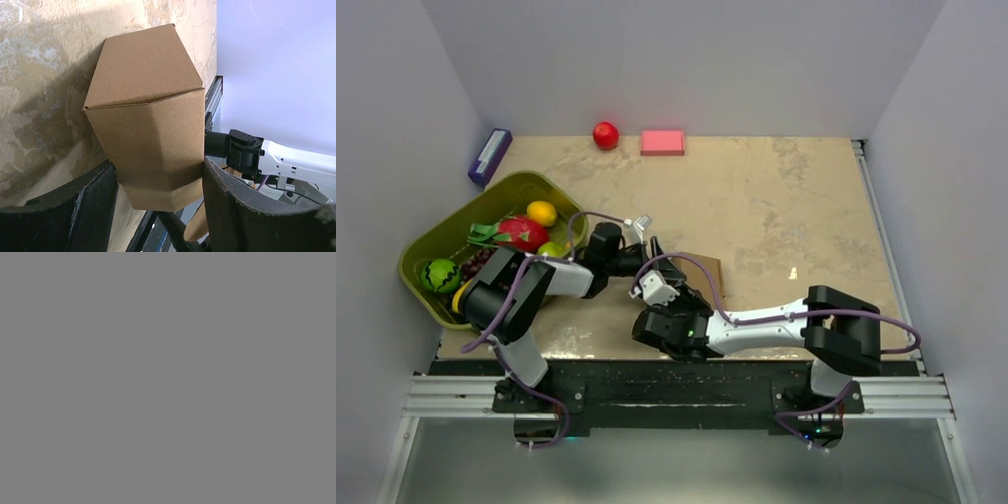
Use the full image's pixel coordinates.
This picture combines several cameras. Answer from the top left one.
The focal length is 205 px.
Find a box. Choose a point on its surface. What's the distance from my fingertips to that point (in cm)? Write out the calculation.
Where the fingertips would meet: at (160, 161), depth ≈ 14.8 cm
Box: at (153, 89), depth ≈ 10.9 cm
Forward = object depth - fingertip depth = 10.9 - 14.8 = -3.9 cm
Right of the fingertips ≈ -0.2 cm
Down from the fingertips ≈ -4.5 cm
Straight-line distance = √(forward² + right² + down²) = √((-3.9)² + (-0.2)² + (-4.5)²) = 6.0 cm
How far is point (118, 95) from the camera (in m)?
0.110
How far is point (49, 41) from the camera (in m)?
0.132
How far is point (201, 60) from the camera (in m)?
0.470
